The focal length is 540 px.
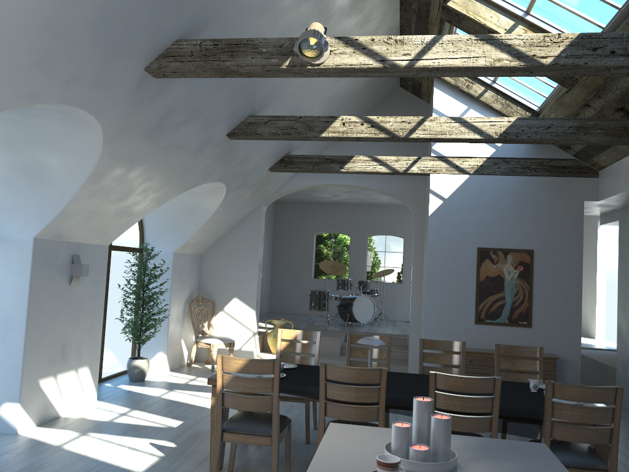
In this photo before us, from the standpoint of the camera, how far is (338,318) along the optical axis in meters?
12.8

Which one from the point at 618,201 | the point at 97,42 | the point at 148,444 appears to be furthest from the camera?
the point at 618,201

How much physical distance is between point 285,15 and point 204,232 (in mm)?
4302

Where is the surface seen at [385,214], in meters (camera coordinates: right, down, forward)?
(1.84, -0.57, 14.13)

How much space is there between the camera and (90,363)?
6.14 m

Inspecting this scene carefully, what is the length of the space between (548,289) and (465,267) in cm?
111

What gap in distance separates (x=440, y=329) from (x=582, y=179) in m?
2.77

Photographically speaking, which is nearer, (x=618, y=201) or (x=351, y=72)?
(x=351, y=72)

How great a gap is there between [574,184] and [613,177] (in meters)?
0.61

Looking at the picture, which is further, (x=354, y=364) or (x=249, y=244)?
(x=249, y=244)

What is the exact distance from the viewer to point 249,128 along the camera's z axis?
6.06 metres

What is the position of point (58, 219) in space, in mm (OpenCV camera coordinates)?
(-2415, -154, 5143)

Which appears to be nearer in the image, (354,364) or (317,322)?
(354,364)

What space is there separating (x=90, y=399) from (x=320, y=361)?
13.3 feet

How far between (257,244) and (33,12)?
21.0 feet

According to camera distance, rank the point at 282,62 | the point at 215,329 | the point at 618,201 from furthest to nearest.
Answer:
the point at 215,329, the point at 618,201, the point at 282,62

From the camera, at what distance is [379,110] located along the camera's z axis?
359 inches

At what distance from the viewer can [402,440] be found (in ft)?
7.28

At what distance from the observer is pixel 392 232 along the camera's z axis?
1407cm

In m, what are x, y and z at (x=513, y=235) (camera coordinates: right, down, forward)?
(2.71, -0.01, 7.42)

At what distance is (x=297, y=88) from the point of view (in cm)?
635

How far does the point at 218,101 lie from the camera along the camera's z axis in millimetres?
5355

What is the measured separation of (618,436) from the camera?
348 cm
